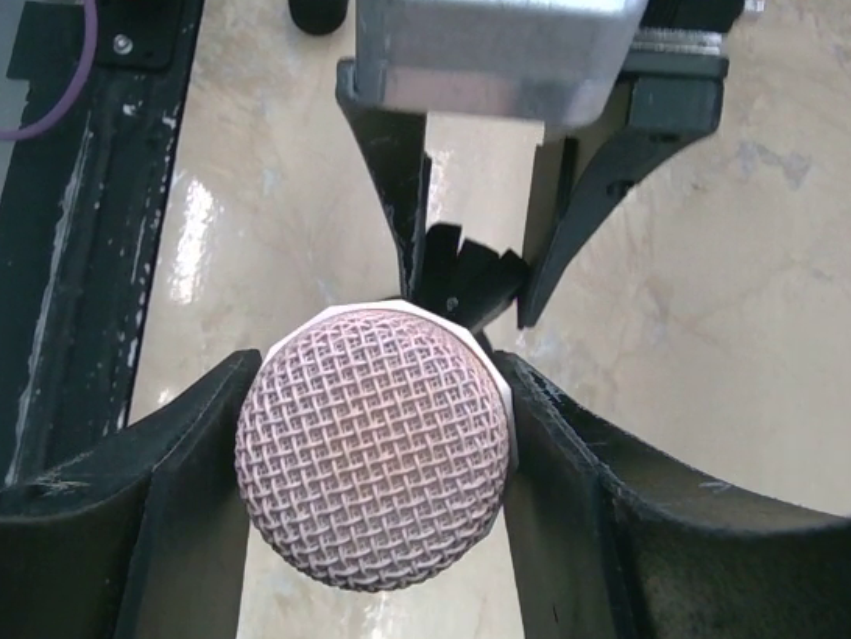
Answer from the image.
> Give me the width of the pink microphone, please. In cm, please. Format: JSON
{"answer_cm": 4.6}
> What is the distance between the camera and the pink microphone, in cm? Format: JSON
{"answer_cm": 11.1}
